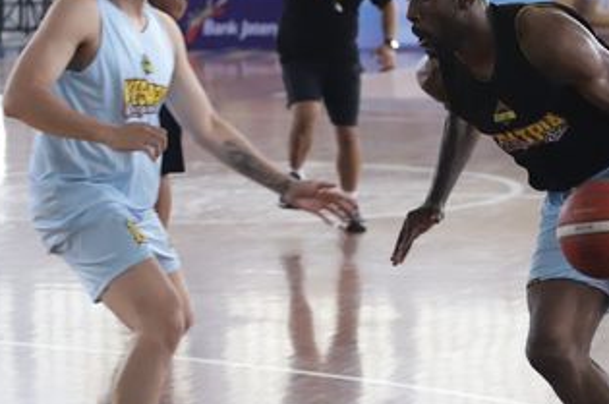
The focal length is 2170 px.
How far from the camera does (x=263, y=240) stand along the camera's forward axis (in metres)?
11.7

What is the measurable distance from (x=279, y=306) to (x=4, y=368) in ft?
5.45

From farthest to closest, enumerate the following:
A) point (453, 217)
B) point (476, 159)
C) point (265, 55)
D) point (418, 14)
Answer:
1. point (265, 55)
2. point (476, 159)
3. point (453, 217)
4. point (418, 14)

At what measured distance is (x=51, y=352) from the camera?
8.70 meters

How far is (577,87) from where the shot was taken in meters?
5.47

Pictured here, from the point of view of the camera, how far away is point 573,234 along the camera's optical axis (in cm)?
552

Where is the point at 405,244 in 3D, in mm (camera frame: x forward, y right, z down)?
(6181, 286, 121)

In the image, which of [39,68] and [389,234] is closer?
[39,68]

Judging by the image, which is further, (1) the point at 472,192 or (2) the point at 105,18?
(1) the point at 472,192

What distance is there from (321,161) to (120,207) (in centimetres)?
905

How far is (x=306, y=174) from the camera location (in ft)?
47.1

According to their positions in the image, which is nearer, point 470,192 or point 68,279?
point 68,279

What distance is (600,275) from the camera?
18.1 feet

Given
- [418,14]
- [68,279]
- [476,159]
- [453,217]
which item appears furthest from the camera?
[476,159]

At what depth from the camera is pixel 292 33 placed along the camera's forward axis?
12.2 m

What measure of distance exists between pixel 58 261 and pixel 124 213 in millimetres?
4900

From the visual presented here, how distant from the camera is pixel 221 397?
7.86m

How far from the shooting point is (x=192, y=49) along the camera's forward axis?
94.7 feet

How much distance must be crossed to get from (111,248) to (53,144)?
0.37 meters

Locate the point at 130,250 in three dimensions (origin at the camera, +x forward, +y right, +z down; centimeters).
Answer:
(605, -48, 13)

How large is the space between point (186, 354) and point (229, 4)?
20.6 meters

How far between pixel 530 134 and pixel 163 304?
1.13 meters

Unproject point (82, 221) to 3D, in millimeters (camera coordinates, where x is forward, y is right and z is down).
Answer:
(6118, -621, 54)
